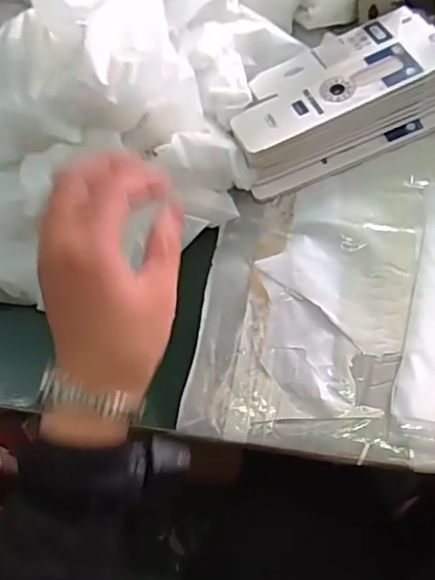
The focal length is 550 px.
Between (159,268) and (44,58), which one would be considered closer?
(159,268)

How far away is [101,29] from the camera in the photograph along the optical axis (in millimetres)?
485

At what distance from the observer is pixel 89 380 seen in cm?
34.3

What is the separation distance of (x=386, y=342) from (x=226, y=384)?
134 mm

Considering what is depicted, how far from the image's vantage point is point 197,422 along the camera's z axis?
441 mm

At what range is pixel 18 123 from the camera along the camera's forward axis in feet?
1.597

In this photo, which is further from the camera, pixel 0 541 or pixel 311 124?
pixel 311 124

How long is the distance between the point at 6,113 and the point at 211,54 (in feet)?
0.564

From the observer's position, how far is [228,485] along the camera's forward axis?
0.636 metres

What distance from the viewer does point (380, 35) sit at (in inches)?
21.29

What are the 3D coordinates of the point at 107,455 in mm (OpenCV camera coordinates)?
(-67, 106, 346)

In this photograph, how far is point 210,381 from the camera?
454 millimetres

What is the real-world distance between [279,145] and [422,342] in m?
0.204

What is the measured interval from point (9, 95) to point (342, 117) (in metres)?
0.254

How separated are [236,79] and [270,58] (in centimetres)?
4.7

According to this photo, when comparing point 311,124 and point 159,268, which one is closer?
point 159,268

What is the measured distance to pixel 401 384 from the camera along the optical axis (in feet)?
1.363

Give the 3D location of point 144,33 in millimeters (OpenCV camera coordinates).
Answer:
(-46, -178, 497)

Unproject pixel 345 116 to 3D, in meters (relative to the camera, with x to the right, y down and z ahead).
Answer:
(0.112, -0.135, 0.502)

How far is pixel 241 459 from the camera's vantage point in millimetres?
643

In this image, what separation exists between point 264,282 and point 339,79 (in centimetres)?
18.5
